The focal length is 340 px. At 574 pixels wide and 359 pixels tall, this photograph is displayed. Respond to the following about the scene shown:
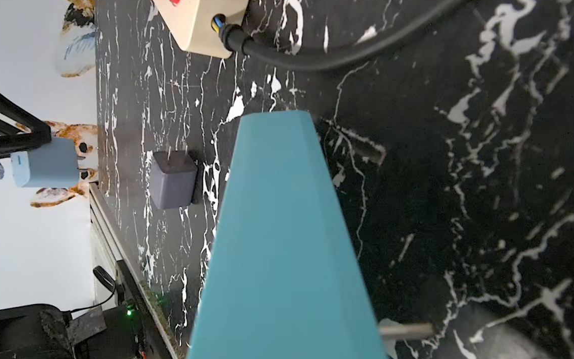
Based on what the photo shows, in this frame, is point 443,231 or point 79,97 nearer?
point 443,231

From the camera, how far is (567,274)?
0.287 feet

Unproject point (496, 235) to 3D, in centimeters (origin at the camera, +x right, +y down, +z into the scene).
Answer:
(6.3, 1.6, 10.0)

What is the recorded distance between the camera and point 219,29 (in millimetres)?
180

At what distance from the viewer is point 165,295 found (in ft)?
1.122

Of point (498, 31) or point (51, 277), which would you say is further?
point (51, 277)

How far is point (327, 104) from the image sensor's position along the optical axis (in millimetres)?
148

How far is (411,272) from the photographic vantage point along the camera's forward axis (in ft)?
0.405

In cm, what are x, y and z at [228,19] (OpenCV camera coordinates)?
(-3.1, -8.0, 18.6)

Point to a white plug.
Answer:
(48, 165)

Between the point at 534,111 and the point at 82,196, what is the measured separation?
27.39 inches

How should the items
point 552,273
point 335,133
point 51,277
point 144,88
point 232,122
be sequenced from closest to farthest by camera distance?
1. point 552,273
2. point 335,133
3. point 232,122
4. point 144,88
5. point 51,277

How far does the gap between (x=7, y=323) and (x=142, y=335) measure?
0.129m

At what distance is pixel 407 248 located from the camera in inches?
4.88

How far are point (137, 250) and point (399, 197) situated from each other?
1.180 feet

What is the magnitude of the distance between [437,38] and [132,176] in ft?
1.176

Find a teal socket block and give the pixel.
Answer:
(284,303)

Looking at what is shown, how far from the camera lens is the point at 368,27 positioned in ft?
0.422

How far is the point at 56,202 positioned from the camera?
23.90 inches
